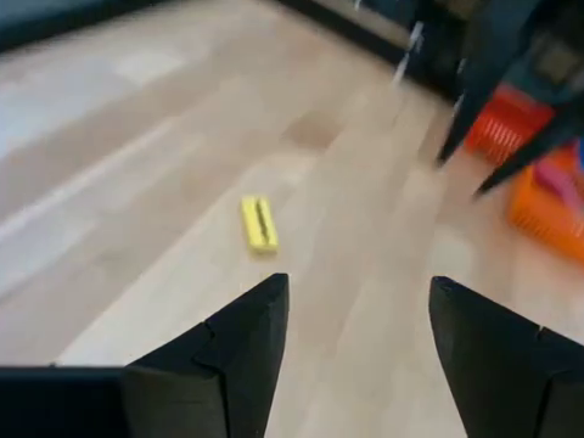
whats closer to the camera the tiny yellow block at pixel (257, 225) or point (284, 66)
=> When the tiny yellow block at pixel (257, 225) and point (284, 66) are compared by distance to the camera, the closer is the tiny yellow block at pixel (257, 225).
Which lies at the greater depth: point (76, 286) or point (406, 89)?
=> In this photo, of point (76, 286) and point (406, 89), the more distant one is point (406, 89).
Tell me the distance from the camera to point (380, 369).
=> By my estimate, point (380, 369) is 28.1 centimetres from the camera.
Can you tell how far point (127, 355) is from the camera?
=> From the lens, point (127, 355) is about 24.2 centimetres away.
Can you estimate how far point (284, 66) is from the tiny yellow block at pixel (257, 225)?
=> A string stretched from the tiny yellow block at pixel (257, 225) to point (284, 66) would measure 29.4 centimetres.
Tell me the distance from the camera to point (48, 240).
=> From the viewpoint of this photo, point (48, 240) is 27.7 centimetres away.
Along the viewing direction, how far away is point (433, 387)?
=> Seen from the camera, point (433, 387) lies at a depth of 28.2 centimetres.
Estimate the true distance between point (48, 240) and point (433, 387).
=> The Euclidean distance from point (48, 240) to point (433, 387) measures 29.1 centimetres.
